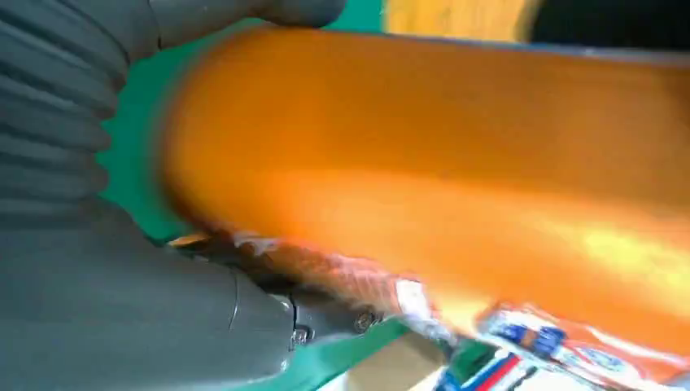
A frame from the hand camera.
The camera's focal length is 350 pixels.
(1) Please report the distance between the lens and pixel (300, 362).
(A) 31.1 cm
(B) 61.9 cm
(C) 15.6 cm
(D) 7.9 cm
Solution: (B)
